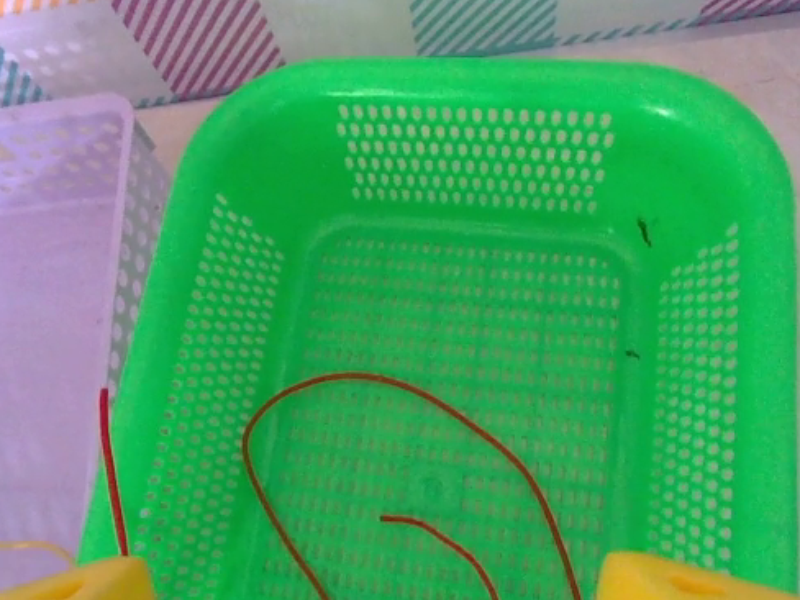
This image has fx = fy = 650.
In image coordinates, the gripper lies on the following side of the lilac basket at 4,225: right.
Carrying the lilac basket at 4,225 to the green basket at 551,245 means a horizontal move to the right in the frame.
